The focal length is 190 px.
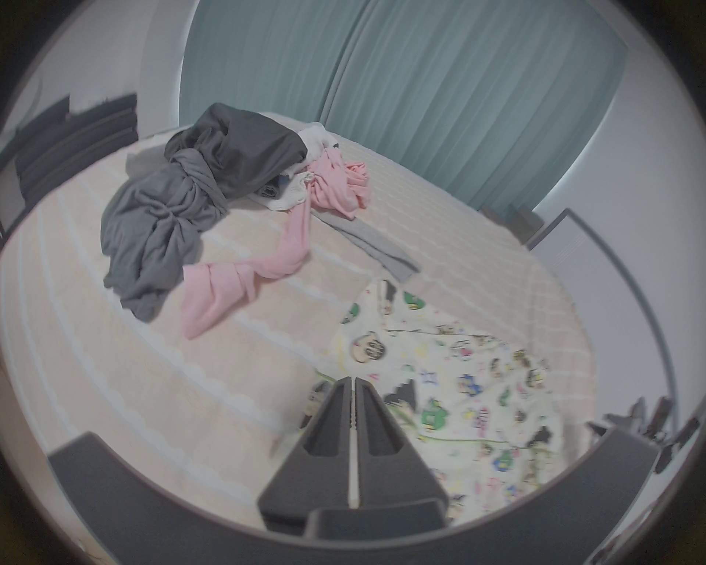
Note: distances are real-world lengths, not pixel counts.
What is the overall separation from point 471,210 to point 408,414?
45.71 inches

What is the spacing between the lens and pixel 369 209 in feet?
1.478

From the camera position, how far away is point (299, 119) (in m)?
1.068

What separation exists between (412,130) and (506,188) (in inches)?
34.01

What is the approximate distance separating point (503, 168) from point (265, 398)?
1743mm

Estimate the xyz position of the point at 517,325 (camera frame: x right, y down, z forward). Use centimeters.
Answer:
(45.3, 11.8, 41.1)

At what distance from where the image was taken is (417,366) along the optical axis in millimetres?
224

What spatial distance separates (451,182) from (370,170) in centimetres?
88.3

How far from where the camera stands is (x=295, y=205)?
0.298 metres

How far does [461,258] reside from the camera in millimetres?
492

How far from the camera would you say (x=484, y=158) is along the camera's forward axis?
0.984m

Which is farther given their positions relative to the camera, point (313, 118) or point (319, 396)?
point (313, 118)

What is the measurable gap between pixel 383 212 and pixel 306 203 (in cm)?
23.8

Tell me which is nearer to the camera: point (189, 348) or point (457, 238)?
point (189, 348)

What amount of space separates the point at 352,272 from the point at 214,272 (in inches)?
7.50

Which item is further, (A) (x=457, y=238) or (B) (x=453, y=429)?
(A) (x=457, y=238)

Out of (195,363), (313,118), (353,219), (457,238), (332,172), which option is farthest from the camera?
(313,118)

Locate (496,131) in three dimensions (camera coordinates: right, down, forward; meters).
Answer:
(0.944, -0.977, 0.832)

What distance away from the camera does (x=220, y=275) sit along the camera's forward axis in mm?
162

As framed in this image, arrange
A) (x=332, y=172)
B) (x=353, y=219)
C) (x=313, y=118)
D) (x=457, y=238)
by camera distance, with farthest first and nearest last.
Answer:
(x=313, y=118) → (x=457, y=238) → (x=353, y=219) → (x=332, y=172)

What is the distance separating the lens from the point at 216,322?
176 mm

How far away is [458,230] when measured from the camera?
2.071 ft

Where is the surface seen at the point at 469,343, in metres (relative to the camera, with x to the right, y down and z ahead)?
(0.204, 0.105, 0.288)
